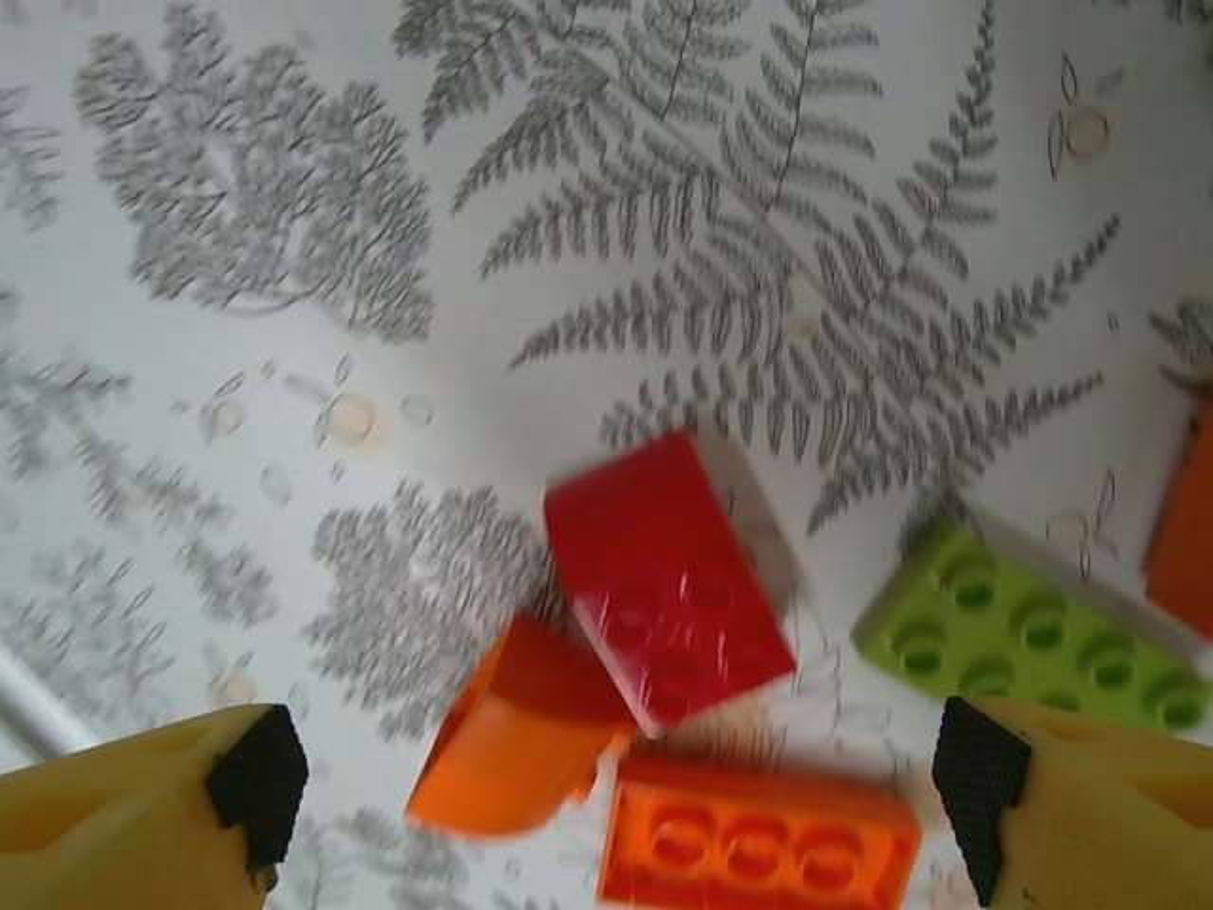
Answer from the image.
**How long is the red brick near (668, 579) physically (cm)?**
approx. 5.0 centimetres

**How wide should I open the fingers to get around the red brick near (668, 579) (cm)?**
approx. 3.3 centimetres

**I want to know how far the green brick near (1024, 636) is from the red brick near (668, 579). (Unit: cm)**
approx. 6.9 centimetres

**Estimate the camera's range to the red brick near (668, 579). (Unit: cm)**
approx. 13.4 centimetres

